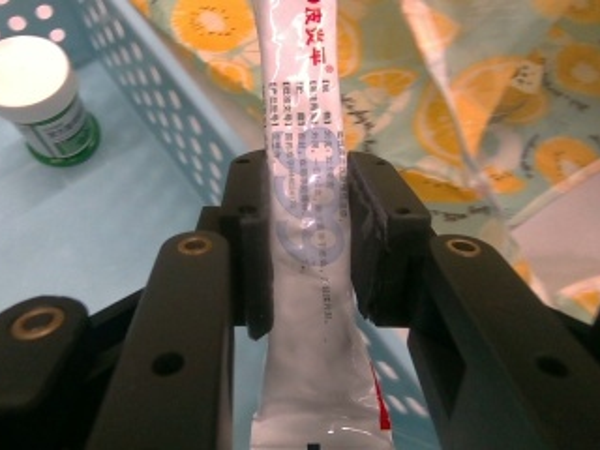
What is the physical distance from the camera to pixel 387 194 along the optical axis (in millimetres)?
87

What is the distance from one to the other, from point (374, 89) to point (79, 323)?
24.5 cm

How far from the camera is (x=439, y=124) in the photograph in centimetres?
26.3

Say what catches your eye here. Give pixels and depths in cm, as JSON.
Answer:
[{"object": "white sachet", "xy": [300, 120], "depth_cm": 9.6}]

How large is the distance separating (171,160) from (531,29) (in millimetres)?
270

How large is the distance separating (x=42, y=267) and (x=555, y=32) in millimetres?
369

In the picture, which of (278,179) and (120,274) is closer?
(278,179)

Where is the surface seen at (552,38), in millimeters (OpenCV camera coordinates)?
(181, -134, 300)

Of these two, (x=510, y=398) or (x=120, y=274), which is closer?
(x=510, y=398)

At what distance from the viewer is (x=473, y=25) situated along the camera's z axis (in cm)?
29.2

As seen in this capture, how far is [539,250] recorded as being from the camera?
24.8cm

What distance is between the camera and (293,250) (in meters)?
0.096

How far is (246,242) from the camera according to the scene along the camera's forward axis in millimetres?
82

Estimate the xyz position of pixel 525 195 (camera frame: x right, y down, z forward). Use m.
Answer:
(0.139, -0.018, 0.257)

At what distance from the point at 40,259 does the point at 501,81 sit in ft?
0.996

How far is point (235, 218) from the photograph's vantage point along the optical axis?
0.082 metres

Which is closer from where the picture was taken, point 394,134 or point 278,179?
point 278,179

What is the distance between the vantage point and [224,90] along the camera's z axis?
0.791ft
